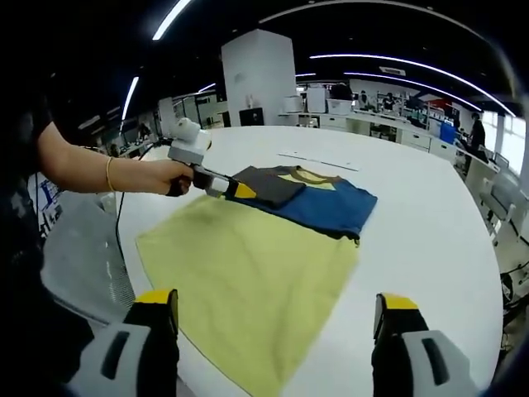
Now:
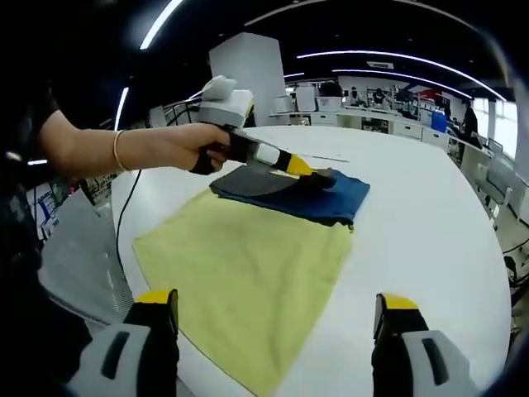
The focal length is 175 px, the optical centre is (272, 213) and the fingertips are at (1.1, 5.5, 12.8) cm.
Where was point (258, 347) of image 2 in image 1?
[260, 352]
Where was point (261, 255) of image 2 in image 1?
[265, 262]
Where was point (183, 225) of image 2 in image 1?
[187, 225]
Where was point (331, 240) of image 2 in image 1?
[337, 253]
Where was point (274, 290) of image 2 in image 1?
[277, 298]
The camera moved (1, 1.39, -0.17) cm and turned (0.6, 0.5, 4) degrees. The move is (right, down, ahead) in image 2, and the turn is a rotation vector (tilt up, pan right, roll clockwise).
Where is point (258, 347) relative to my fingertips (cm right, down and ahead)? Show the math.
Match in image 1: (260, 352)
Lens distortion: too large to triangulate
Estimated depth ≈ 12.9 cm
Right of the camera ≈ -1.3 cm
Down from the camera ≈ 12.7 cm
From the fingertips = (right, down, depth) − fingertips = (-1.3, 12.7, 12.9) − (1.1, 5.5, 12.8) = (-2.4, 7.2, 0.1) cm
Between the fingers? no
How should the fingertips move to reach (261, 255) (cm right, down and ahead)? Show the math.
Match in image 1: (265, 262)
Lens distortion: small
Without the rotation = (265, 262) rotated by (-0.6, -0.5, -4) degrees = (267, 264)
Shift in y = 264 − 255 = 9 px, too small to triangulate
Estimated depth ≈ 22.5 cm
Right of the camera ≈ -1.5 cm
Down from the camera ≈ 5.7 cm
From the fingertips = (right, down, depth) − fingertips = (-1.5, 5.7, 22.5) − (1.1, 5.5, 12.8) = (-2.6, 0.2, 9.7) cm
Between the fingers? no
